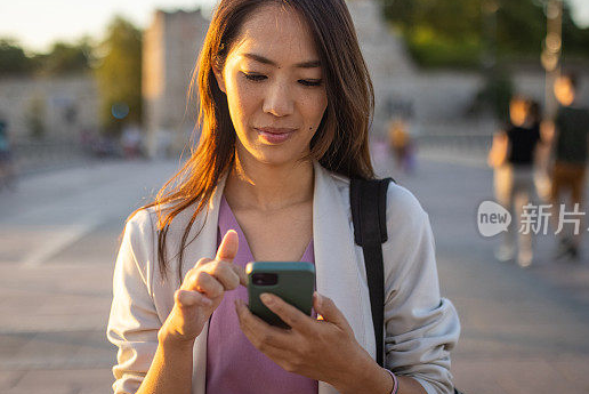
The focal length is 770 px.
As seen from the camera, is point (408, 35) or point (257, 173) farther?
point (408, 35)

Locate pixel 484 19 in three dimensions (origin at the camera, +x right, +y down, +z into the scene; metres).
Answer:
(19.21, -17.89, 78.76)

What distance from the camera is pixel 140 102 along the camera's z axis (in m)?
67.2

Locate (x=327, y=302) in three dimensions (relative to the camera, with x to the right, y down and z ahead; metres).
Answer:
(0.06, 0.20, 1.43)

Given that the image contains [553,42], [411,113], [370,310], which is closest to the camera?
[370,310]

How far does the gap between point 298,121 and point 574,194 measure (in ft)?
24.8

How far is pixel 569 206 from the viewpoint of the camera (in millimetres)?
9453

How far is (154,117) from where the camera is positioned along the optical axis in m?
55.0

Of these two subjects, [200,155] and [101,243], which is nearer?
[200,155]

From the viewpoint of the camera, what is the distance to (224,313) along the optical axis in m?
1.71

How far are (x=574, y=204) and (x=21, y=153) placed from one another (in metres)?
22.9

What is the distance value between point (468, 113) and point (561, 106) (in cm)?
5746

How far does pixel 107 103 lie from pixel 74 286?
5795 cm

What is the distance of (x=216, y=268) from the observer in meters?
1.35

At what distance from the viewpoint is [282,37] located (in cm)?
163

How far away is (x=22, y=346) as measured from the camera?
5.29 m

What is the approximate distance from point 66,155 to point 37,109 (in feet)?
97.0

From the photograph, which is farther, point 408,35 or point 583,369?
point 408,35

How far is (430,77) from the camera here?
214 feet

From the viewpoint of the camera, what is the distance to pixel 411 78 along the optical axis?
65214 mm

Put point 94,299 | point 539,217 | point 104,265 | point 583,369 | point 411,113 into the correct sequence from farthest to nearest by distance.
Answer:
1. point 411,113
2. point 539,217
3. point 104,265
4. point 94,299
5. point 583,369

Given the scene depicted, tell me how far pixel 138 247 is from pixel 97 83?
228ft

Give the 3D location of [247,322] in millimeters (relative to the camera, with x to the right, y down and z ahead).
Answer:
(-87, 231, 1406)
